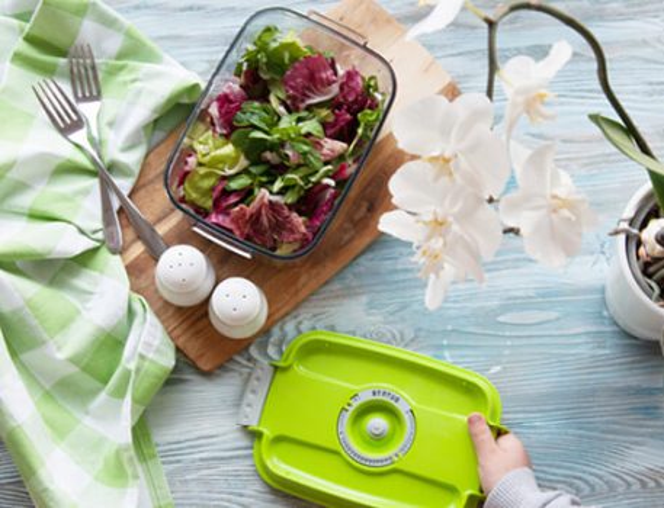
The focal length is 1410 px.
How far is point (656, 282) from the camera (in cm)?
117.1
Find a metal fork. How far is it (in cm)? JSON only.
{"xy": [90, 113], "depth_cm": 126.6}
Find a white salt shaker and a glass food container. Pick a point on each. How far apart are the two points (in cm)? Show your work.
White salt shaker: pixel (237, 308), depth: about 120.6 cm
Glass food container: pixel (223, 74), depth: about 126.0 cm
Difference in the image plane: about 20.7 cm
Depth difference = 126.0 - 120.6 = 5.4 cm
Total distance = sqrt(difference in the image plane^2 + depth difference^2) = sqrt(20.7^2 + 5.4^2) = 21.4 cm
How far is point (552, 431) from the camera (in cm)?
126.8
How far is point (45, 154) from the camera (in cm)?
124.3
